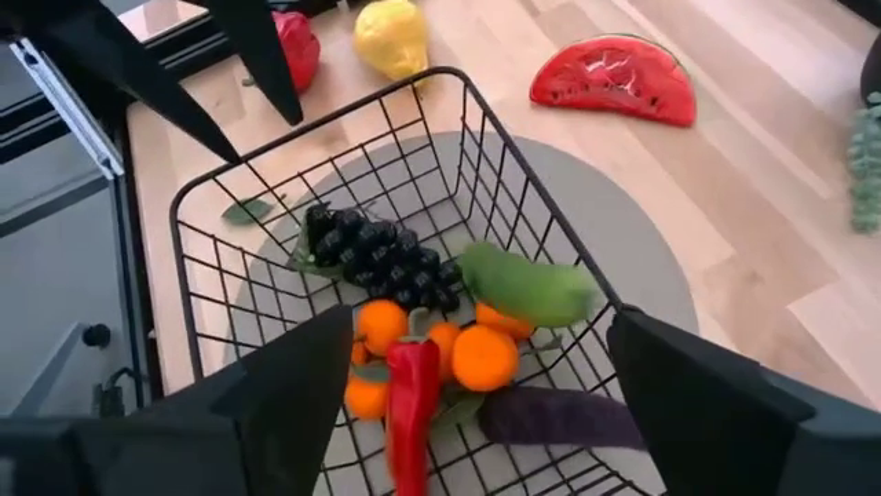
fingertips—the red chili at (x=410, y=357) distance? About 18.8 cm.
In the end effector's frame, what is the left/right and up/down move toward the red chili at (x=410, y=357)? Left by 3.2 cm, then down by 11.3 cm.
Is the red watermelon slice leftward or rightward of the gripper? Right.
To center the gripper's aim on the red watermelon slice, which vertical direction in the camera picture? Up.
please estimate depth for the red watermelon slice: About 40.6 cm.
